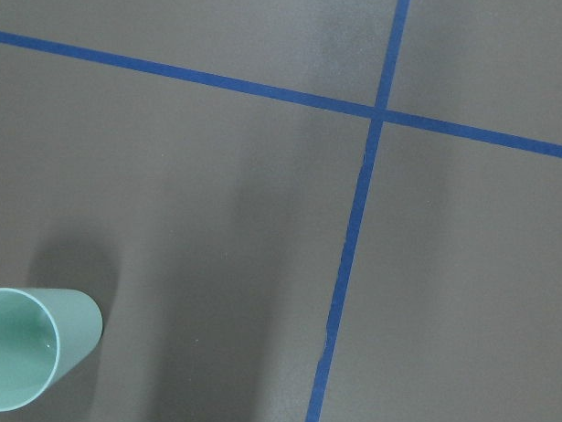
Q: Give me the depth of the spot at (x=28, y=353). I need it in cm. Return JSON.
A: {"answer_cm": 33.0}
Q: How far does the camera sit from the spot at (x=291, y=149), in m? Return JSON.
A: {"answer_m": 0.353}
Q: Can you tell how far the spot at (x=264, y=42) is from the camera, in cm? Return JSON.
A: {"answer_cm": 36.0}
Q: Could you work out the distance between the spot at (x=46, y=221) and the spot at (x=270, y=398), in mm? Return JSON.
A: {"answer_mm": 238}
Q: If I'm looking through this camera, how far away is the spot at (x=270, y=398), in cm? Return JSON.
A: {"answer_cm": 33.9}
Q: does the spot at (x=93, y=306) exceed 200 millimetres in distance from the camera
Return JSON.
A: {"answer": true}
